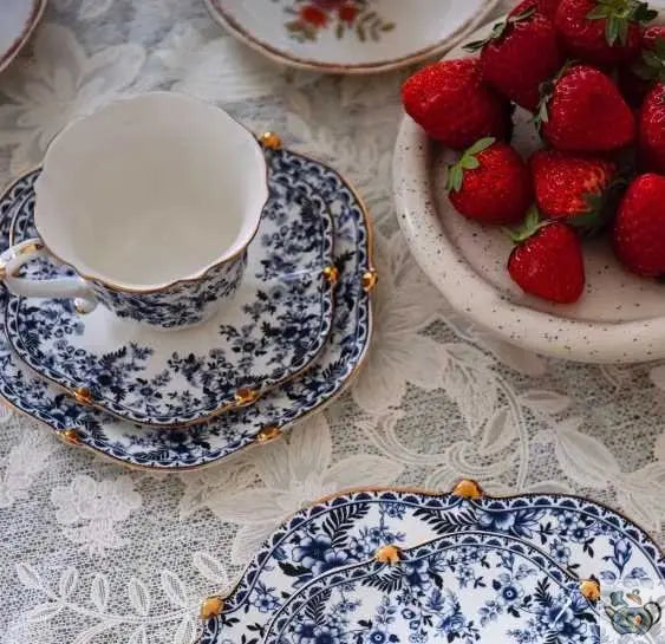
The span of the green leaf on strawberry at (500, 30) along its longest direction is 31 mm.
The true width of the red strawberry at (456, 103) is 36 mm.
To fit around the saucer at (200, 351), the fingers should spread 127 mm.
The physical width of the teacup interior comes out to 97 mm.
